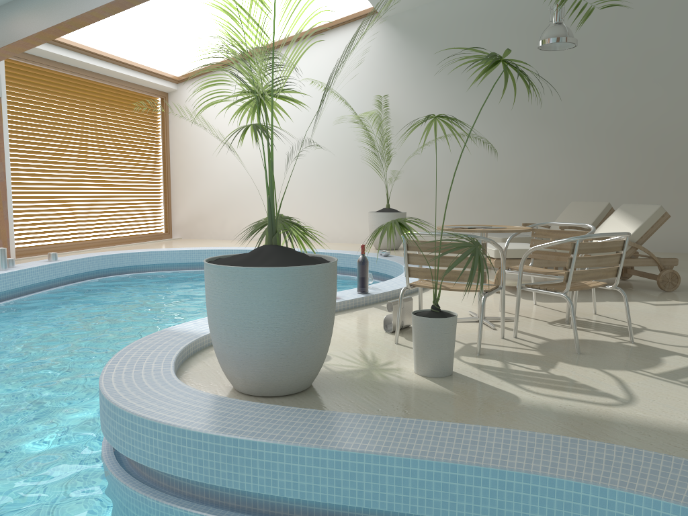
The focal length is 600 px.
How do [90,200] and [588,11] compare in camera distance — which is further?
[90,200]

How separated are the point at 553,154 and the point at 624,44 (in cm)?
205

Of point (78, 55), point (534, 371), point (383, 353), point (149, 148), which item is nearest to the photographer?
point (534, 371)

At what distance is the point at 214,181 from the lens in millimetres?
12187

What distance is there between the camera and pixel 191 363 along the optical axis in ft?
11.2

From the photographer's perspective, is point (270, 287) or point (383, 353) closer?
point (270, 287)

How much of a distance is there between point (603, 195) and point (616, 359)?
7.35 m

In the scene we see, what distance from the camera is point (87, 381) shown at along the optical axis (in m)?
3.89

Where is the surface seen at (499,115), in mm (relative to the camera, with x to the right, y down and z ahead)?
(2732, -2496, 10467)

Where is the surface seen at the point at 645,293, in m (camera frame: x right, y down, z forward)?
(2.97, 0.35, 5.87)

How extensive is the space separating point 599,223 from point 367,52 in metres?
5.44

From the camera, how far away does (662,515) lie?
5.78 feet

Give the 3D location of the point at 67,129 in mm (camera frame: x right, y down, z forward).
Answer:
(-4615, -2148, 9945)

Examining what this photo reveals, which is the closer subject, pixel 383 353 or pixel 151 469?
pixel 151 469

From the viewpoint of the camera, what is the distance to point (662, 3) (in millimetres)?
9580

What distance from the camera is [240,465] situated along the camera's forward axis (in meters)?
2.20

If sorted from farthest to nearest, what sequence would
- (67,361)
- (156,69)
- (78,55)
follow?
(156,69), (78,55), (67,361)

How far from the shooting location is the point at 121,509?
2.33 metres

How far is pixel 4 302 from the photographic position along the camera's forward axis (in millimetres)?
6648

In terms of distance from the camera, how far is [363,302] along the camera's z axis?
5159 mm

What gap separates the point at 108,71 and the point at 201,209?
3.21 metres

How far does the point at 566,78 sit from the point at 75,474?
982cm

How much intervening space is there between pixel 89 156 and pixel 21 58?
212 cm
